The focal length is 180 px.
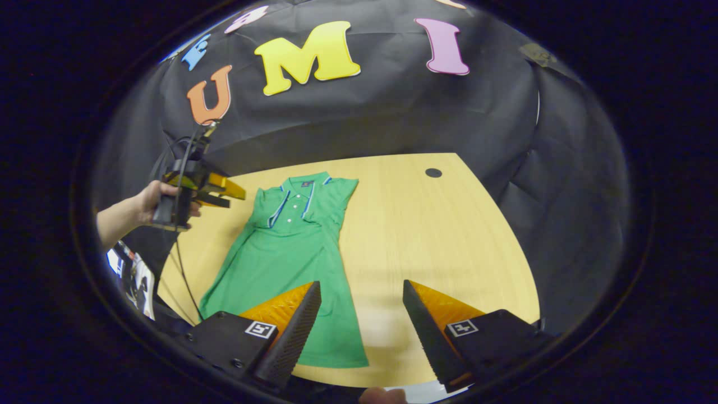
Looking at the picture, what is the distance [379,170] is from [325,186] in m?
0.18

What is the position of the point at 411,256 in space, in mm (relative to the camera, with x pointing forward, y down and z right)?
(321, 107, 98)

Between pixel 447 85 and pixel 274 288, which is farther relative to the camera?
pixel 447 85

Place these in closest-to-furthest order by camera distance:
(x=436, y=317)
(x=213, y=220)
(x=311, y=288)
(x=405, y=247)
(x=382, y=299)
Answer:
1. (x=436, y=317)
2. (x=311, y=288)
3. (x=382, y=299)
4. (x=405, y=247)
5. (x=213, y=220)

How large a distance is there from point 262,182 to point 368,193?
446mm

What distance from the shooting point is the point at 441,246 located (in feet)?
1.06

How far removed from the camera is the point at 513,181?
623mm

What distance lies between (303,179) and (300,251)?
328mm

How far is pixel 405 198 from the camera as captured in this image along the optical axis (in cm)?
45.4

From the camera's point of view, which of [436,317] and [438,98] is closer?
[436,317]

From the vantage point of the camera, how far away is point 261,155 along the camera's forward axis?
649 mm

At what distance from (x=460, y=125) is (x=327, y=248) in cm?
61.6

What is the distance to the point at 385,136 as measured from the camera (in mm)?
585

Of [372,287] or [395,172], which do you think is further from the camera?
[395,172]

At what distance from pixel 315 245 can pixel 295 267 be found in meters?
0.07

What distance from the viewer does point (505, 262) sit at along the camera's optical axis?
0.26m

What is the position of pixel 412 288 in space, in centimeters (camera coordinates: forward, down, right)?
(12.6, 7.4, 4.2)

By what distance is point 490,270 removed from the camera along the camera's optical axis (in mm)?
254

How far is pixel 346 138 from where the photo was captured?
59.9 centimetres

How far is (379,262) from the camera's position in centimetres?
32.1

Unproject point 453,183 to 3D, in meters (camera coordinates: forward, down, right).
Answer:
(0.471, -0.078, 0.273)

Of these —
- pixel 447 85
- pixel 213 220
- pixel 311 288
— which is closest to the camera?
pixel 311 288

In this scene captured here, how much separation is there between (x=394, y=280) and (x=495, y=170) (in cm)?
71.8
